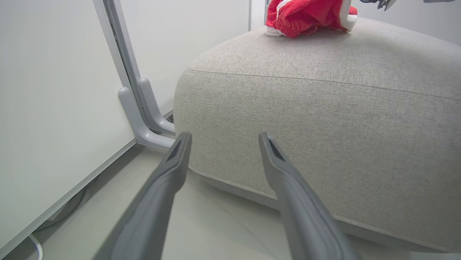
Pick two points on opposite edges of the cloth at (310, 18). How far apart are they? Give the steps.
Real size ~ 15.2 cm
Edges: (267, 18), (356, 18)
Size in pixels = 356 - 267 = 89 px
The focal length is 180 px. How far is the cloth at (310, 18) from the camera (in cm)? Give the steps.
Depth = focal length * real size / size in pixels = 180 * 15.2 / 89 = 30.7 cm
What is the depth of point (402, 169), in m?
0.208
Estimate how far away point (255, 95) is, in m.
0.257
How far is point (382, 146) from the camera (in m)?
0.209
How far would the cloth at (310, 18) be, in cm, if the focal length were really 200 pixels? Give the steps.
Depth = focal length * real size / size in pixels = 200 * 15.2 / 89 = 34.2 cm
